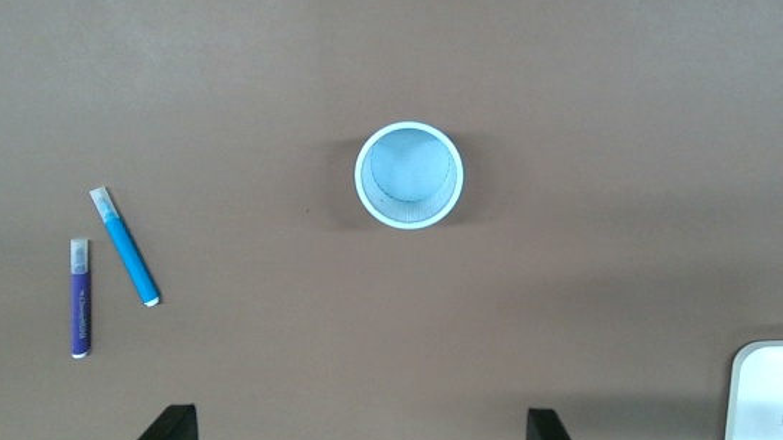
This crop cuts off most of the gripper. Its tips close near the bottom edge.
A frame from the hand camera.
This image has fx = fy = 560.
jaw alignment to the blue cup seen at (408, 173) ... right 0.7 inches and up 2.3 inches
